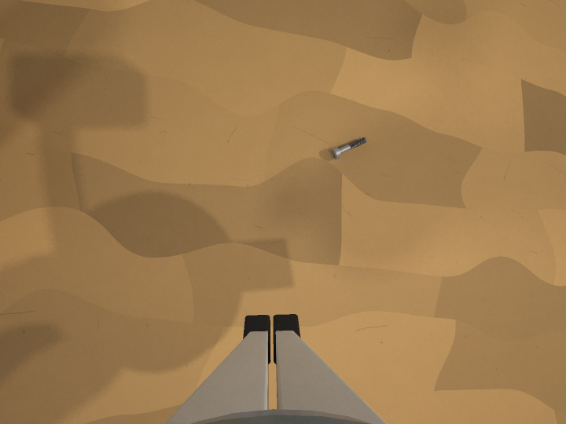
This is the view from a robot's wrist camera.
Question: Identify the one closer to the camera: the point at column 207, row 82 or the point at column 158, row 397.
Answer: The point at column 158, row 397 is closest.

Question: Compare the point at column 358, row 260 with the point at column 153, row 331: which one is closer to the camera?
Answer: The closer one is the point at column 153, row 331.

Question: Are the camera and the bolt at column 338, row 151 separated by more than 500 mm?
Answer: No.

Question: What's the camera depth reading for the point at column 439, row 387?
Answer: 217 mm.

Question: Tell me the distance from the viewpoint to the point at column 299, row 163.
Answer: I'd say 219 mm.

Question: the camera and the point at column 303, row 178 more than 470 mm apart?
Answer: No.

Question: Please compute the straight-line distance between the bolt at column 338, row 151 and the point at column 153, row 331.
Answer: It's about 152 mm.

